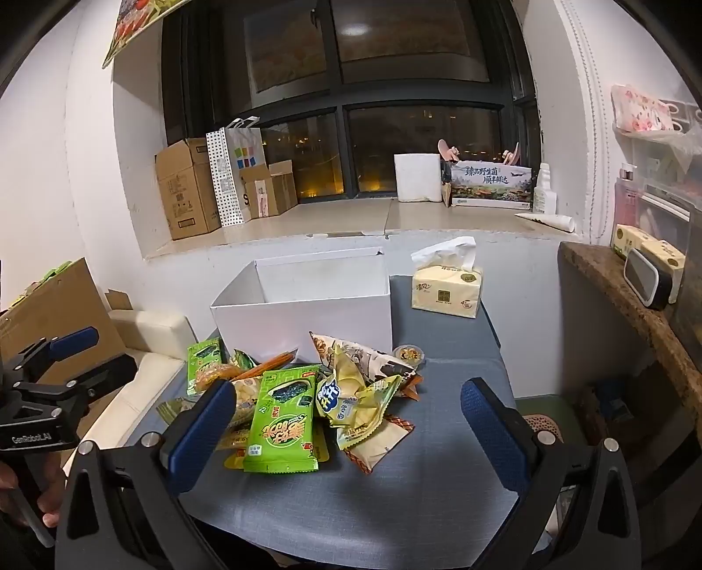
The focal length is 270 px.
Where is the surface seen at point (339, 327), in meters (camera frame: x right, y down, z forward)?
(-0.010, 0.036, 0.397)

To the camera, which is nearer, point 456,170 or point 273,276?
point 273,276

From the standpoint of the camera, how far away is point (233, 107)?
100.6 centimetres

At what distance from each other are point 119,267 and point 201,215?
1.605ft

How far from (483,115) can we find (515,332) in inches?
35.01

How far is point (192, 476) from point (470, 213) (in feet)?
2.786

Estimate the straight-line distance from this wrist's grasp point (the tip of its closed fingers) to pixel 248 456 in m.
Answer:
0.182

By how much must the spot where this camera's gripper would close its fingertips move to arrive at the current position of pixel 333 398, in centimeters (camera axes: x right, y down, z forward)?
(-1.4, 6.0, 13.3)

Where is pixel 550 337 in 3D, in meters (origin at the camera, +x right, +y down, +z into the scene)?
(0.635, 0.106, 0.655)

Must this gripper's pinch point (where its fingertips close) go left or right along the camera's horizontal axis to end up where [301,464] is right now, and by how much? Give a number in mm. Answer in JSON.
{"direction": "left", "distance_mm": 43}

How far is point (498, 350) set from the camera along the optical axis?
1.320ft

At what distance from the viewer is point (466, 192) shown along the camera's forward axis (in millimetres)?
784

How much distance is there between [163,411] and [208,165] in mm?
960

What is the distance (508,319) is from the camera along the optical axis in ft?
2.166

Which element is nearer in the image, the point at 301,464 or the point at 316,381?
the point at 301,464

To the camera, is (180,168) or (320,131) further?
(320,131)

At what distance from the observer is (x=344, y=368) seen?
0.288 meters

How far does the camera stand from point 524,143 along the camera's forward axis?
0.771 m

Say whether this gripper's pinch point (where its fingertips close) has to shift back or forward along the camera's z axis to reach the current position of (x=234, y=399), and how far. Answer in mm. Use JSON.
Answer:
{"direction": "back", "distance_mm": 29}

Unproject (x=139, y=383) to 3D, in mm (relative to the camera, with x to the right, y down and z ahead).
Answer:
(-760, 297, 743)

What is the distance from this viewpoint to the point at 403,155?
0.831m

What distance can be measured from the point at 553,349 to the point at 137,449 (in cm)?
96.7

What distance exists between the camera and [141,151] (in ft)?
2.350

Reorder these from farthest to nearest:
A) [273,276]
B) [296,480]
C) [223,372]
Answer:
[273,276] → [223,372] → [296,480]

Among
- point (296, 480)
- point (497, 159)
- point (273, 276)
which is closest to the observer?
point (296, 480)

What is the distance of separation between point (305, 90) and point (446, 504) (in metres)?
1.388

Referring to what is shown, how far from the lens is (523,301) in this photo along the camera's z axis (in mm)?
622
